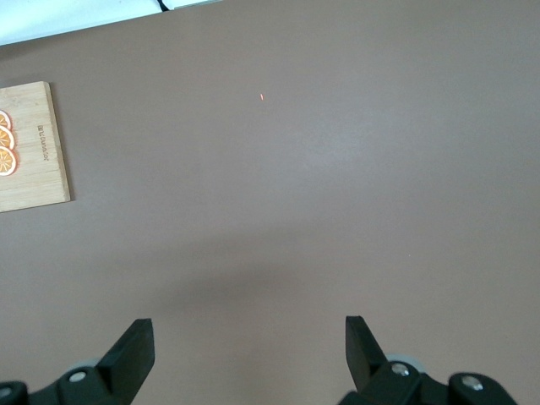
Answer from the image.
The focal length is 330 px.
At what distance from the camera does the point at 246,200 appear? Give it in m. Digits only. 0.639
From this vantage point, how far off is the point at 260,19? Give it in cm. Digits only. 61.4
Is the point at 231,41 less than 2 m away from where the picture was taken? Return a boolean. True
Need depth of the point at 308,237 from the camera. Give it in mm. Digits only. 635
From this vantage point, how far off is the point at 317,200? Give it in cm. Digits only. 62.9
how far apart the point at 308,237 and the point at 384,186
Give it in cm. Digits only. 17.4
